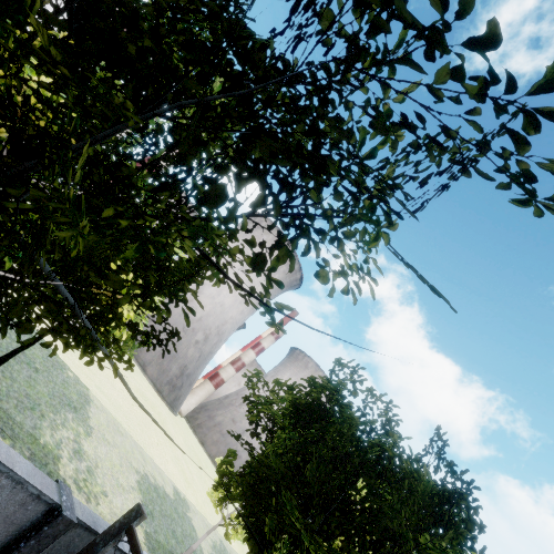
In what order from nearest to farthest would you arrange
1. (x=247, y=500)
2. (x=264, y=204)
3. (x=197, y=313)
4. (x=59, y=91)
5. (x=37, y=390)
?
(x=264, y=204) → (x=59, y=91) → (x=247, y=500) → (x=37, y=390) → (x=197, y=313)

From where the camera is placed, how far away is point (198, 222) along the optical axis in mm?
3881

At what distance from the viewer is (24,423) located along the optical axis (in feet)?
35.5

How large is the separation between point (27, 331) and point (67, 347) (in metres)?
0.40

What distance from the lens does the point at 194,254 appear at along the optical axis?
10.9ft

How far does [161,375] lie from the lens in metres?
68.6

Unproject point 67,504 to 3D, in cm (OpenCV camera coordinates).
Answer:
(-123, 132, 198)

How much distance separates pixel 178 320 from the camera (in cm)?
7281

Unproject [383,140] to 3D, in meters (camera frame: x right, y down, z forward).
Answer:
(1.36, -1.79, 4.72)

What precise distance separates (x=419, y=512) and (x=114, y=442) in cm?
1674

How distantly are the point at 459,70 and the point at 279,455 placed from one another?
12.4m

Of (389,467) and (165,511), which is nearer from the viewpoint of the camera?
(389,467)

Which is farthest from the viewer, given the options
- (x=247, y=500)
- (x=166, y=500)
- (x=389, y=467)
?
(x=166, y=500)

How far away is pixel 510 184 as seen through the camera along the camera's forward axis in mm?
2126

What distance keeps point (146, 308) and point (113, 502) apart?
14.1m

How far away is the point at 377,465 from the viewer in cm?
1224

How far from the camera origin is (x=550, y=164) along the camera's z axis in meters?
1.77

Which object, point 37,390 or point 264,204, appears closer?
point 264,204

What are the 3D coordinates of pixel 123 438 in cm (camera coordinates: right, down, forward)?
(-979, 1014, 2177)

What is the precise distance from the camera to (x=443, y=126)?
2.12 meters

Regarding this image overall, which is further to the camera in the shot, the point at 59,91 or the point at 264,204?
the point at 59,91

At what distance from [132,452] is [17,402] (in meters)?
12.5

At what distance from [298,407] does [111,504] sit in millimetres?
9053
